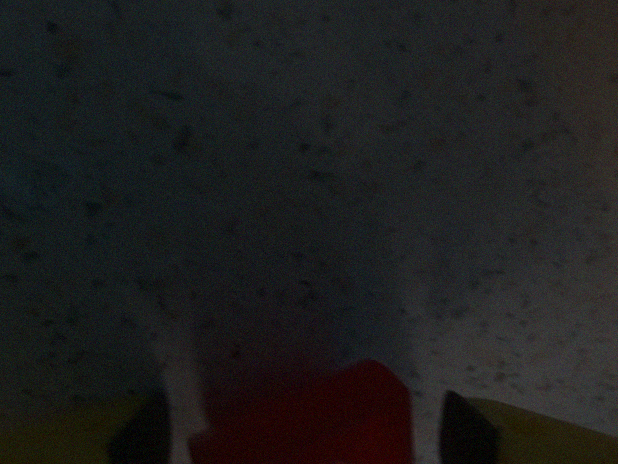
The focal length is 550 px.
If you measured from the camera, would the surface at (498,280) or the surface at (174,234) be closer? The surface at (174,234).
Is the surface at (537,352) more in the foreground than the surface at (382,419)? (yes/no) No.
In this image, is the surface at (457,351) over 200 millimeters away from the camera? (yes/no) No.
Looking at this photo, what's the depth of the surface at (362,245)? ~93 millimeters.
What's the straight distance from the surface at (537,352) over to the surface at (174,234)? ~97 millimeters.
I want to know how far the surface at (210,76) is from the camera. ~69 millimeters.
